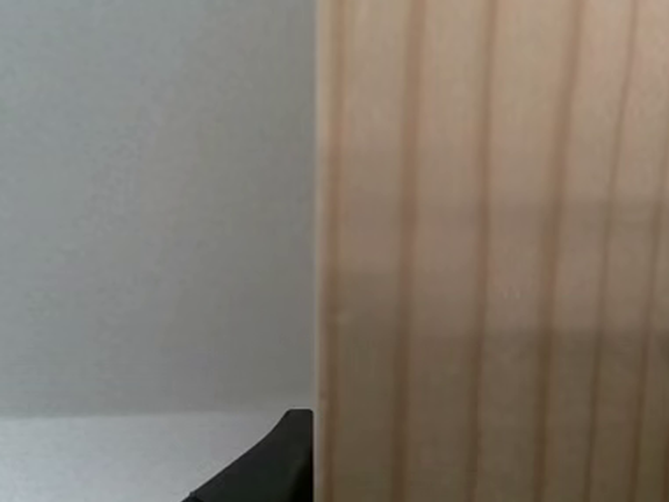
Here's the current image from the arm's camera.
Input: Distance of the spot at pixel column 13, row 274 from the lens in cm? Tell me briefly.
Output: Estimated at 12.6 centimetres.
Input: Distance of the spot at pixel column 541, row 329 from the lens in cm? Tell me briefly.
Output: Estimated at 6.2 centimetres.
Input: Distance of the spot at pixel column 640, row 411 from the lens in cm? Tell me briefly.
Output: Estimated at 6.2 centimetres.
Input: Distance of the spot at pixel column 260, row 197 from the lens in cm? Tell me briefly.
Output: Estimated at 12.6 centimetres.
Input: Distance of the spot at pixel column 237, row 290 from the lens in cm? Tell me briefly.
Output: Estimated at 12.7 centimetres.
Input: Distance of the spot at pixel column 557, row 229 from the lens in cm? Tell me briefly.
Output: Estimated at 6.2 centimetres.
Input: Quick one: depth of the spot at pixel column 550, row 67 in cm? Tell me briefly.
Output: Depth: 6.1 centimetres.
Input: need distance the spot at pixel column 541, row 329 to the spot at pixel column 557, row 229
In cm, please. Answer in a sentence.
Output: They're about 0.9 centimetres apart.
